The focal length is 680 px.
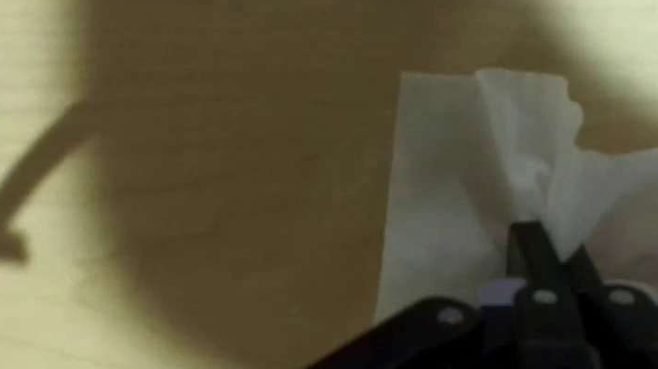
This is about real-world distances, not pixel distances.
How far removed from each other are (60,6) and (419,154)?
12.4 cm

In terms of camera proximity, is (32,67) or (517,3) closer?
(517,3)

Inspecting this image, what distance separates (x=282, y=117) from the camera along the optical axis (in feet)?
0.652

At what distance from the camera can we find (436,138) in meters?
0.170

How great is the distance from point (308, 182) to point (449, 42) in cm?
5.8

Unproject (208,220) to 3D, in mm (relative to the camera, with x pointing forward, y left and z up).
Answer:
(193, 32, -10)

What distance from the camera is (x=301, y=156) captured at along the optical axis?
0.194 metres

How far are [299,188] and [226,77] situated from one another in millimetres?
41

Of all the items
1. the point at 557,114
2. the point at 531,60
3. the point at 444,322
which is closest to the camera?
the point at 444,322

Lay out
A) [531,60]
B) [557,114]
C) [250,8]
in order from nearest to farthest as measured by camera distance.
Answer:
[557,114]
[531,60]
[250,8]

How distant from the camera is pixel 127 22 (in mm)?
217

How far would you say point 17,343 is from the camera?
192 mm

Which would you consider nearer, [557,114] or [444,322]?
[444,322]

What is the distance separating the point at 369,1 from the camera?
0.206m

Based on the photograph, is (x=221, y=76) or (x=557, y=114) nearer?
(x=557, y=114)

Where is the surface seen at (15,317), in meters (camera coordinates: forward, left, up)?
(0.194, 0.082, -0.036)

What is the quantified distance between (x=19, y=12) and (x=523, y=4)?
0.152 m

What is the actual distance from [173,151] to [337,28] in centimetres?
5.9

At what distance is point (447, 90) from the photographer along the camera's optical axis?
0.168 meters

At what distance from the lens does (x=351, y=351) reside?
11.0 centimetres

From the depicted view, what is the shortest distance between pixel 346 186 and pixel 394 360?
87mm

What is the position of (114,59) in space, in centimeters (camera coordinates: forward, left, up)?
(21.4, 6.2, 3.7)

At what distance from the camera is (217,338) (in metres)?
0.183
